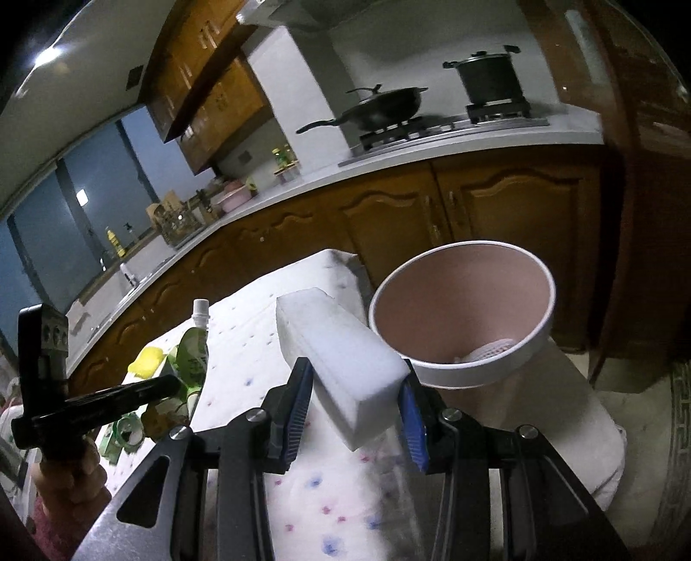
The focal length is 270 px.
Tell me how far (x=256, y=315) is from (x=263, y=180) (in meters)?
1.65

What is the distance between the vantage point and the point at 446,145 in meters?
0.55

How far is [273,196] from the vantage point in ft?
3.53

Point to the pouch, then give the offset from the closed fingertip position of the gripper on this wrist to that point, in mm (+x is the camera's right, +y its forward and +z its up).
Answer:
[194, 354], offset (-128, 58, -11)

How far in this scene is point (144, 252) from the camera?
150.7 cm

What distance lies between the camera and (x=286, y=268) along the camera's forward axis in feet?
1.88

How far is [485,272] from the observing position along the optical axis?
330 millimetres

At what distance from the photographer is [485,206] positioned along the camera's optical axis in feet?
2.02

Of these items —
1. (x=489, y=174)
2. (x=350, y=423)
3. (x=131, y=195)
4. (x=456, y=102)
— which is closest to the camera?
(x=350, y=423)

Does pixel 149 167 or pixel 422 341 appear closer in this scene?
pixel 422 341

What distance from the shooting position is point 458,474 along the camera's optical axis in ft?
0.17

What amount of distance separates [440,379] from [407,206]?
64.9 centimetres

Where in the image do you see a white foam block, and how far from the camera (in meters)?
[341,358], 0.114 meters

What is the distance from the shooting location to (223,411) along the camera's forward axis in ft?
0.96

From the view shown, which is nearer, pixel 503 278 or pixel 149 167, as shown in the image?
pixel 503 278

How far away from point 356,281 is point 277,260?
0.98 m

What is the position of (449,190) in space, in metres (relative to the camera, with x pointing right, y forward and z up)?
(0.267, 0.648, 0.288)

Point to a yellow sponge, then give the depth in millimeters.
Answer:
(147,360), 498 millimeters

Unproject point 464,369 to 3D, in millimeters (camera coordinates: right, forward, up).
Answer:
(88, 188, -56)

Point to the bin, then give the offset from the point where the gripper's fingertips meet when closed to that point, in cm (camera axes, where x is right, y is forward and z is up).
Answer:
(467, 311), offset (17.3, 24.4, 1.5)

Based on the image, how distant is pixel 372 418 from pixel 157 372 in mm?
584
